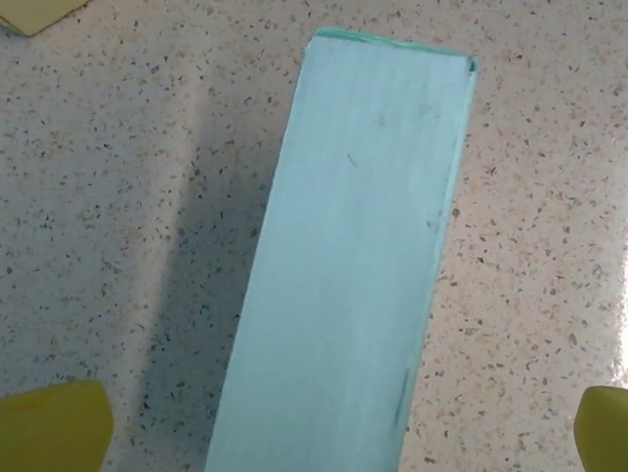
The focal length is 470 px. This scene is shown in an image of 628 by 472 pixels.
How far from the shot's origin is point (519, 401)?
0.618ft

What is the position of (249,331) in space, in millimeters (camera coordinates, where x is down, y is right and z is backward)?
(21, -14, -107)

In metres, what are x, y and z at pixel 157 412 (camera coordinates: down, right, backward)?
(0.079, -0.070, -0.214)

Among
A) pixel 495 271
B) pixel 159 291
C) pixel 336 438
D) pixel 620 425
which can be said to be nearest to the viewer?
pixel 620 425

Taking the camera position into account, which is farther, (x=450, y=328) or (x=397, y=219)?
(x=450, y=328)

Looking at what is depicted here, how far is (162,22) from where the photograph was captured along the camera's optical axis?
24.0 centimetres

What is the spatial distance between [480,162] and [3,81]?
0.805 ft

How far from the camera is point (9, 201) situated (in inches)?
9.49

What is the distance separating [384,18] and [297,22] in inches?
1.65

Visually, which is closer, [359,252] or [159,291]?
[359,252]

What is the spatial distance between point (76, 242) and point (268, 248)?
161 millimetres

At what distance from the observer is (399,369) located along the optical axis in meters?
0.100

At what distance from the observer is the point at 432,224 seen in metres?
0.103

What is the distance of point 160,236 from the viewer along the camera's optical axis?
0.225 metres

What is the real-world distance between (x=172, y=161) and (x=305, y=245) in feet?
0.470

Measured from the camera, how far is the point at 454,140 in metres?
0.105

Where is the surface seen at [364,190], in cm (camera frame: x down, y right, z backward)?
(-1.0, 1.2, -10.7)

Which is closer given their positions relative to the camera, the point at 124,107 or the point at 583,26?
the point at 583,26

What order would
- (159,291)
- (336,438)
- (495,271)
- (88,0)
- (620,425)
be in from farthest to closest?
(88,0), (159,291), (495,271), (336,438), (620,425)

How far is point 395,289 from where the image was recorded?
0.336ft

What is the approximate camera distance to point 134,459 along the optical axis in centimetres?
21.3

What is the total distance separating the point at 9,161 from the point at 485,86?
0.777ft

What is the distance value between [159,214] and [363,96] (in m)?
0.146
